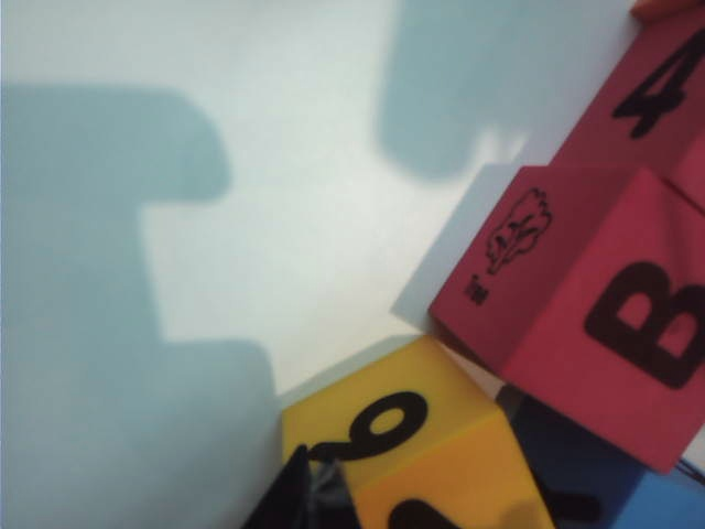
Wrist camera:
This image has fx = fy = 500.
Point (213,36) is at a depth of 125 millimeters.
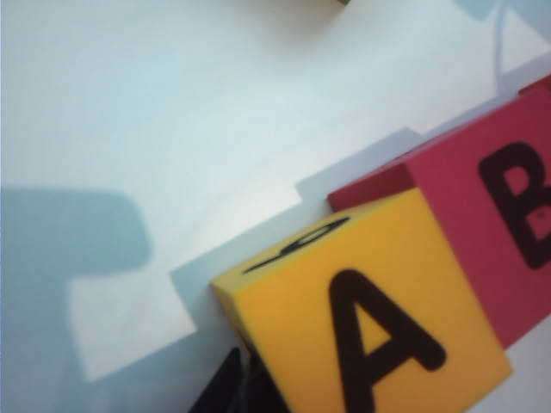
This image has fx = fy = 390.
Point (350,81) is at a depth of 150 millimeters.
